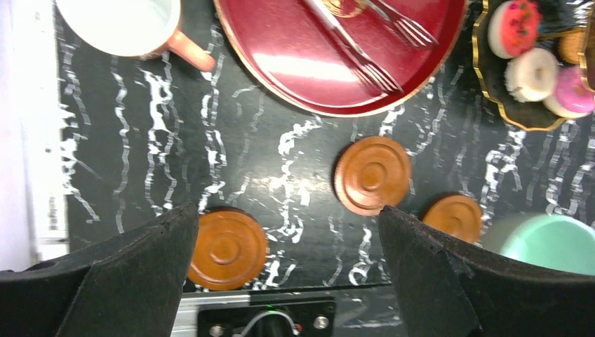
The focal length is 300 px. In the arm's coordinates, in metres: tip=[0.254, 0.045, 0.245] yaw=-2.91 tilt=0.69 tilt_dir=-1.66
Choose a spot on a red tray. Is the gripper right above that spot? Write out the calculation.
Red tray: at (285, 50)
Where the gripper would land: (242, 144)
Error right in the image ≈ 0.053 m
Error up in the image ≈ 0.107 m
Image right, in the arm's axes = (cos(yaw), sin(yaw)) = (cos(-2.91), sin(-2.91)) = (-0.973, -0.230)
Image up, in the arm's axes = (-sin(yaw), cos(yaw)) = (0.230, -0.973)
Move = error right × image right + error up × image up = 0.053 × (-0.973, -0.230) + 0.107 × (0.230, -0.973) = (-0.027, -0.116) m
Goal = tip + move = (0.254, 0.045) + (-0.027, -0.116) = (0.227, -0.071) m
Distance to move = √((-0.027)² + (-0.116)²) = 0.119 m
Lined up (within 0.02 m)? 0.119 ≥ 0.02, so no
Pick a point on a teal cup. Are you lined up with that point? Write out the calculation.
Teal cup: at (548, 241)
Where the gripper would land: (242, 144)
Error right in the image ≈ 0.244 m
Error up in the image ≈ -0.069 m
Image right, in the arm's axes = (cos(yaw), sin(yaw)) = (cos(-2.91), sin(-2.91)) = (-0.973, -0.230)
Image up, in the arm's axes = (-sin(yaw), cos(yaw)) = (0.230, -0.973)
Move = error right × image right + error up × image up = 0.244 × (-0.973, -0.230) + (-0.069) × (0.230, -0.973) = (-0.253, 0.011) m
Goal = tip + move = (0.254, 0.045) + (-0.253, 0.011) = (0.001, 0.056) m
Distance to move = √((-0.253)² + 0.011²) = 0.253 m
Lined up (within 0.02 m)? 0.253 ≥ 0.02, so no
